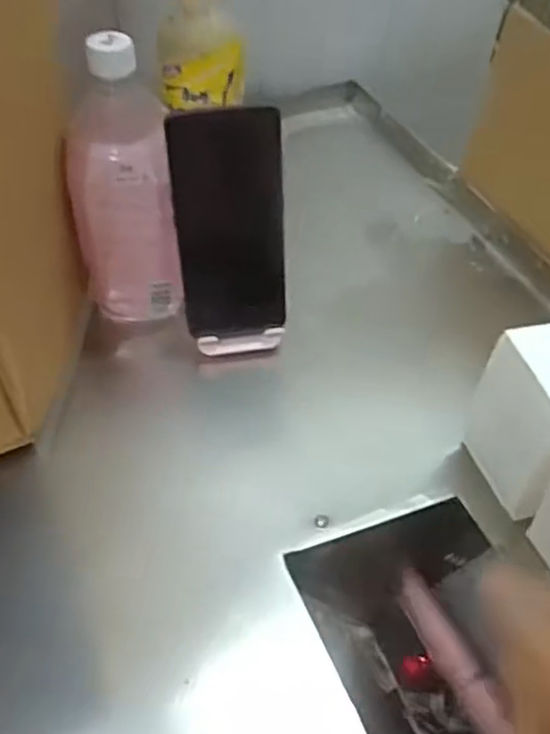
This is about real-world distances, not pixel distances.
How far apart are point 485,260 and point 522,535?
0.277 m

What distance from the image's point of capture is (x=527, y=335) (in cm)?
39.2

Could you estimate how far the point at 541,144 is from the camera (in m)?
0.560

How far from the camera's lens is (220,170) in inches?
18.00

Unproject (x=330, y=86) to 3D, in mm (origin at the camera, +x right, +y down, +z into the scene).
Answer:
(61, -316, 789)

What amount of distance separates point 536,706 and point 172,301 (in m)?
0.392

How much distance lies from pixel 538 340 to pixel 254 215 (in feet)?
0.673

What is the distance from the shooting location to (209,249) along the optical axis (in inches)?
19.11

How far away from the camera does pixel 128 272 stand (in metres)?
0.508

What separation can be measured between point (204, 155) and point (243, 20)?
34.2cm

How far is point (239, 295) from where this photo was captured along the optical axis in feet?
1.661

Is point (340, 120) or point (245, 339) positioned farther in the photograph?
point (340, 120)

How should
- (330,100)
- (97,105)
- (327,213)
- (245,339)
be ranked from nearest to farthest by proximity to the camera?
(97,105) < (245,339) < (327,213) < (330,100)

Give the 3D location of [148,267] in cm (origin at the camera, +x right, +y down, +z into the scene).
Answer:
(-9.6, -7.4, 50.8)

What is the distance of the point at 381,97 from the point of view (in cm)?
82.3

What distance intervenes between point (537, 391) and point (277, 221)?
0.210 metres

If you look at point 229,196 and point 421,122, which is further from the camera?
point 421,122

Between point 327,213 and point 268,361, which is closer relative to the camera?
point 268,361

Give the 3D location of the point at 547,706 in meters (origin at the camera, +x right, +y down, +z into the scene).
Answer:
(0.104, 0.130, 0.256)

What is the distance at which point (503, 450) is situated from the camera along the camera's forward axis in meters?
0.422

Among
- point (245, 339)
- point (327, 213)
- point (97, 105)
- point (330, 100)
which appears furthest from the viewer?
point (330, 100)

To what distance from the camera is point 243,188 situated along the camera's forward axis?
0.466 m

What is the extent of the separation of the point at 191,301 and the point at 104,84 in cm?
15.5
